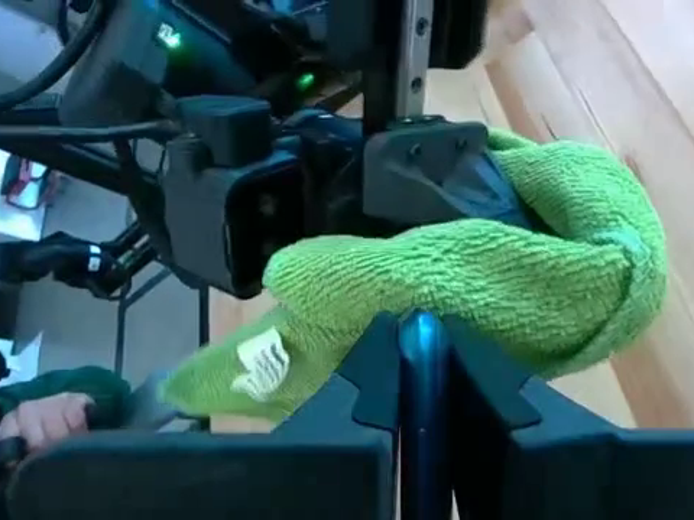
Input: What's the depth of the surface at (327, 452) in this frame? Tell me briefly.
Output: The range from the camera to the surface at (327, 452) is 35 millimeters.
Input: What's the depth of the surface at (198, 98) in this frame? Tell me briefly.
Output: The range from the camera to the surface at (198, 98) is 187 millimeters.
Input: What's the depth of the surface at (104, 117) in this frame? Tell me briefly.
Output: The range from the camera to the surface at (104, 117) is 212 millimeters.
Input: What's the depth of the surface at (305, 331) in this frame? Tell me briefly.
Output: The range from the camera to the surface at (305, 331) is 133 millimeters.
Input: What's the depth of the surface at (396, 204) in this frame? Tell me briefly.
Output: The range from the camera to the surface at (396, 204) is 172 millimeters.
